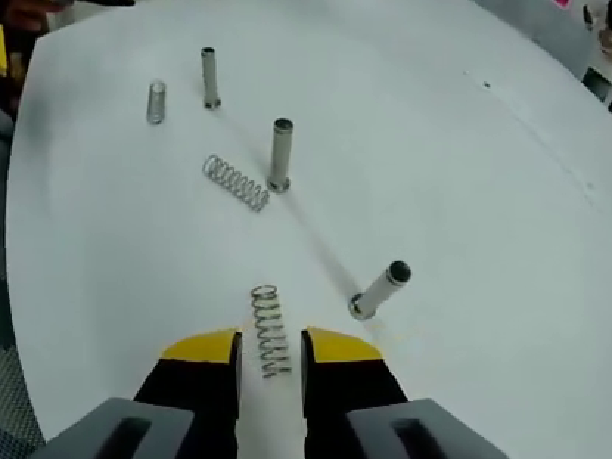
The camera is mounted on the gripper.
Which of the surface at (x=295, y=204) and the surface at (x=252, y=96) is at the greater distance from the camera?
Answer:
the surface at (x=252, y=96)
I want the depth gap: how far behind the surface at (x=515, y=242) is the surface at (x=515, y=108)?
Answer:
~12.9 cm
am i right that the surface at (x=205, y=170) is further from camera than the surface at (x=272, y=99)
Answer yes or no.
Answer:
no
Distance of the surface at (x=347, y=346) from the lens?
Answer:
~10.0 cm
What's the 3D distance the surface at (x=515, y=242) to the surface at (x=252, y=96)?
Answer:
~27.3 cm
